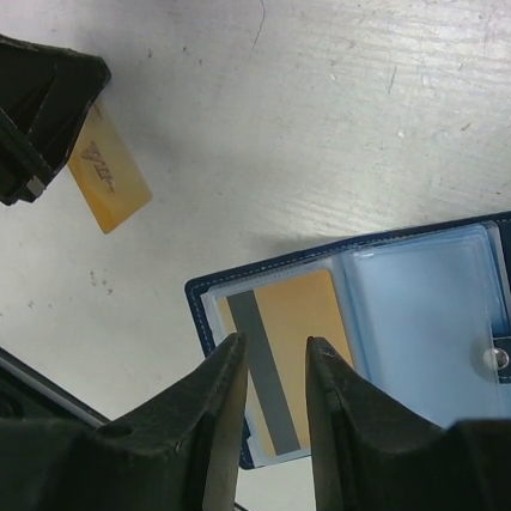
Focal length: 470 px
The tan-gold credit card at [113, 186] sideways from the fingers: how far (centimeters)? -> left by 10.3
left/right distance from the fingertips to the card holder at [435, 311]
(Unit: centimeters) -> right by 6.6
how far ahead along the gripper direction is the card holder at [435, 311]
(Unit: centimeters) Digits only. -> 3.7
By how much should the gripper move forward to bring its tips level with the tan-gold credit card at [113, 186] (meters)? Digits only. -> 0.152
